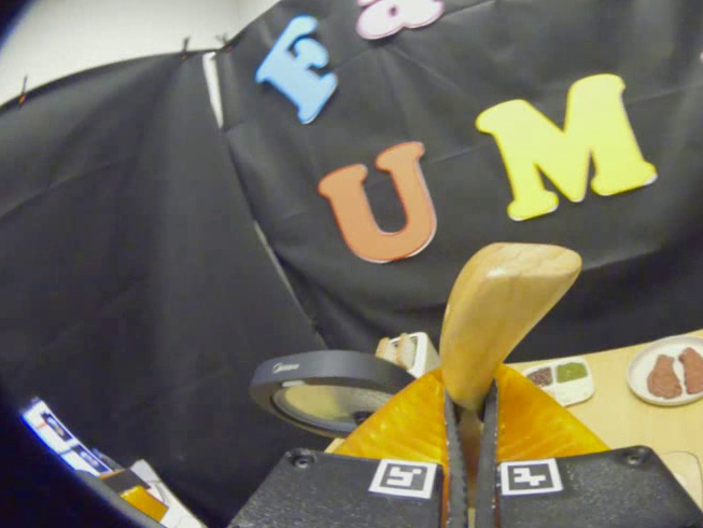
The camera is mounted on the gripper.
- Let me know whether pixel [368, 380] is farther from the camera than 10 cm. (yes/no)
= yes
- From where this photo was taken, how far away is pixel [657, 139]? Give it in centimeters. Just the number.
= 47.8
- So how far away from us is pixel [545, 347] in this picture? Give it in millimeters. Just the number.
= 797
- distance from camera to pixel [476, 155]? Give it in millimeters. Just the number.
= 726
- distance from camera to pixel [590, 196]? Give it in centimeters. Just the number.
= 61.9
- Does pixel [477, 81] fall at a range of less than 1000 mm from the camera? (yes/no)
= yes
